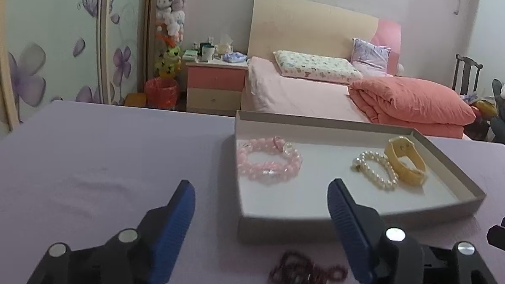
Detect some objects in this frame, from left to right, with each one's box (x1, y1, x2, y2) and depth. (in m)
1. red plastic bucket: [145, 77, 179, 110]; 1.759 m
2. pink nightstand: [185, 60, 248, 116]; 1.924 m
3. shallow white box: [235, 111, 485, 243]; 0.250 m
4. pink bead bracelet: [237, 137, 302, 182]; 0.294 m
5. pink folded quilt: [349, 77, 475, 138]; 1.161 m
6. white pearl bracelet: [352, 151, 398, 190]; 0.332 m
7. yellow wristwatch: [385, 136, 426, 186]; 0.356 m
8. dark wooden chair: [452, 54, 484, 95]; 1.998 m

